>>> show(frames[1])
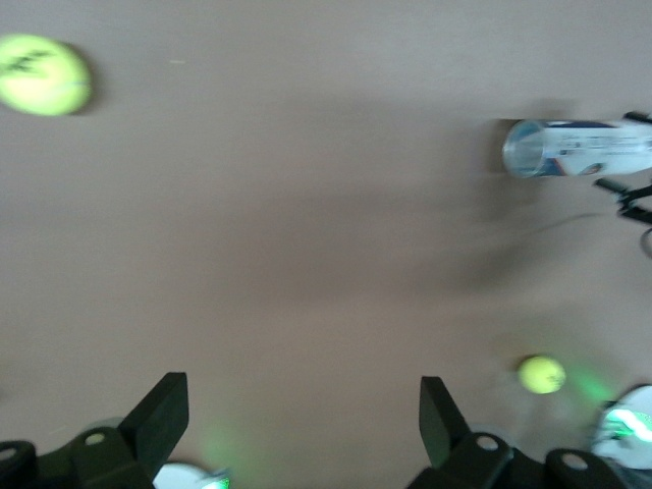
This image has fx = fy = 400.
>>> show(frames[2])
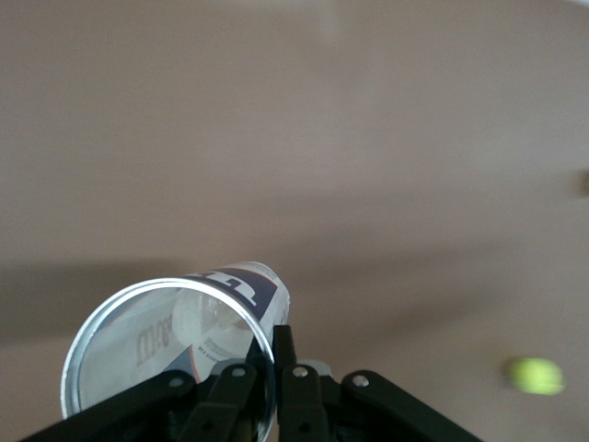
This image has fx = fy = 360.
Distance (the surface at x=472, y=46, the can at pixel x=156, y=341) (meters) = 0.655
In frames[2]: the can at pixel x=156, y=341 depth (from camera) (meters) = 0.187
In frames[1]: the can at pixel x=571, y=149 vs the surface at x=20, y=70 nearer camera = surface at x=20, y=70
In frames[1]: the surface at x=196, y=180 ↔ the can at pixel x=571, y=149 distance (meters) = 0.476
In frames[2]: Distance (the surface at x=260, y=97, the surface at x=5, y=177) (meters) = 0.290
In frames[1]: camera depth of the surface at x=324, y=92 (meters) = 0.463
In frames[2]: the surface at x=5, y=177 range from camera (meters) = 0.356
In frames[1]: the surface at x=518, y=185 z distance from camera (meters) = 0.593
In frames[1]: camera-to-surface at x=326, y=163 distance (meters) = 0.499
